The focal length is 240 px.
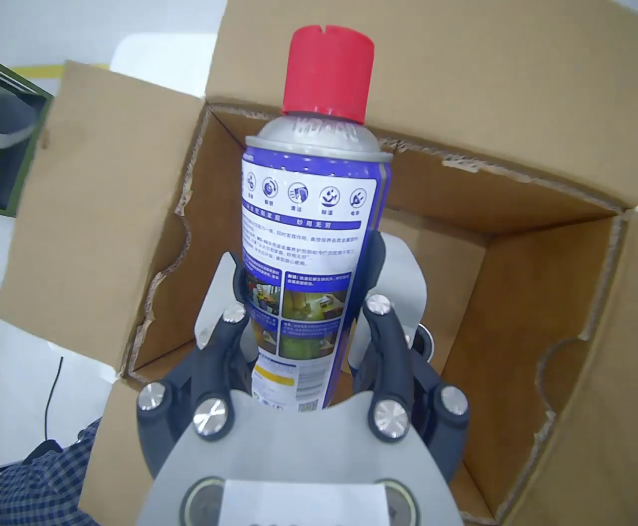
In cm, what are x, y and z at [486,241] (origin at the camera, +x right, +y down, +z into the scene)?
(21.2, -1.3, 27.7)

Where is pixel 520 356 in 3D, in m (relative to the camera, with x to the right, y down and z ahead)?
(0.170, 0.085, 0.179)

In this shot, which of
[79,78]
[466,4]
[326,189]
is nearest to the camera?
[326,189]

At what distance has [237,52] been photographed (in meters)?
0.162

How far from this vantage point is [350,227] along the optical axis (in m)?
0.087

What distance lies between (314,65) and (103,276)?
0.684 ft

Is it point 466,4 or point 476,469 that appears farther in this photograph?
point 476,469

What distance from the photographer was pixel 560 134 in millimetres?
125

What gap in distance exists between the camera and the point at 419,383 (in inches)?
2.83

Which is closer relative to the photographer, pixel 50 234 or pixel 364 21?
pixel 364 21

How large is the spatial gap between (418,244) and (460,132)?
0.173 metres

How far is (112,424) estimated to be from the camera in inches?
6.84

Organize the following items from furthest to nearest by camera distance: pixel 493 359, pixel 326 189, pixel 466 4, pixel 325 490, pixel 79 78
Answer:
pixel 493 359 → pixel 79 78 → pixel 466 4 → pixel 326 189 → pixel 325 490

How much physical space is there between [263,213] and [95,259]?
0.575 ft

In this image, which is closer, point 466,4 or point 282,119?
point 282,119

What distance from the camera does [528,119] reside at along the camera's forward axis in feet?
0.420

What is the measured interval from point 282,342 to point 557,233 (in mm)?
231

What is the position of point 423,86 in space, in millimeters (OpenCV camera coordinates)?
(68, -101, 138)

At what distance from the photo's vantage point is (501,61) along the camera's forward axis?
0.126 meters

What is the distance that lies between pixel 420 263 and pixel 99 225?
0.322 metres

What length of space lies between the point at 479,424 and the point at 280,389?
197 millimetres

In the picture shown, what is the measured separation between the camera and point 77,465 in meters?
0.398

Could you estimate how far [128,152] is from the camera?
0.574 ft
